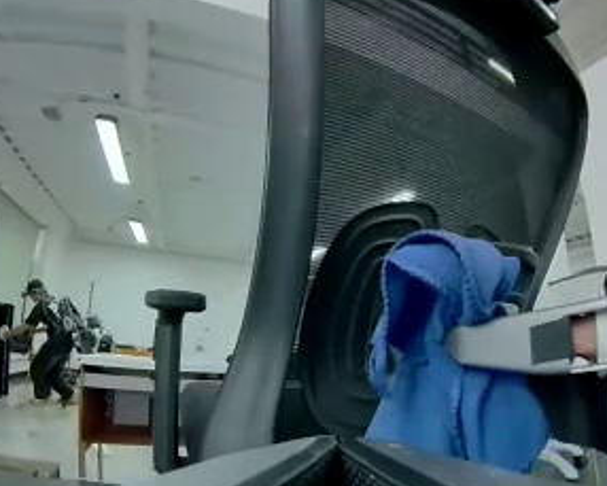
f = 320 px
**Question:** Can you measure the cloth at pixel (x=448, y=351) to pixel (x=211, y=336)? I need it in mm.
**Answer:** about 5667 millimeters

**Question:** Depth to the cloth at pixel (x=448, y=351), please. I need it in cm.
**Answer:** about 17.4 centimeters

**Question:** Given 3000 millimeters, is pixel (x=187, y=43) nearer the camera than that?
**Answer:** yes

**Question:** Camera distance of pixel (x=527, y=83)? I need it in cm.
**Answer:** about 35.8 centimeters

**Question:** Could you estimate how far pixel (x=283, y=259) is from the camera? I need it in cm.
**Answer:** about 26.2 centimeters

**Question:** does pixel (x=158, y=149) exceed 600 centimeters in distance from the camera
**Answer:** no

